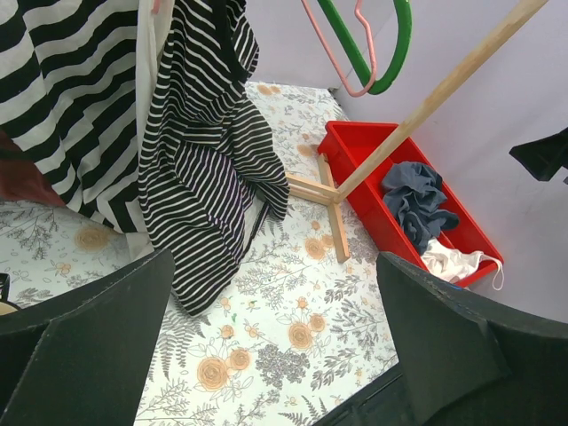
**Question:** The point at [49, 256] nearer to the lens than the point at [511, 364]?
A: Yes
B: No
**Answer:** B

**Question:** The point at [101, 14] nearer to the lens than the point at [17, 396]?
A: No
B: Yes
**Answer:** A

**Question:** The point at [321, 80] nearer to the lens than the point at [420, 239]?
A: Yes
B: No
**Answer:** B

**Question:** What is the direct line distance between the point at [511, 364] and the point at [469, 328]? Report lengths in inches.
**Answer:** 0.5 inches

**Question:** how far away is the point at [469, 328] from the camera in this shot
A: 3.2 inches
B: 1.5 inches
**Answer:** A

**Question:** need distance the point at [49, 256] to the point at [420, 239]
A: 25.6 inches
B: 13.2 inches
**Answer:** A

**Question:** What's the length of the vector from the point at [321, 80] to the point at [17, 396]?
A: 4.9 inches
B: 20.4 inches
C: 9.9 inches
D: 41.7 inches
**Answer:** D

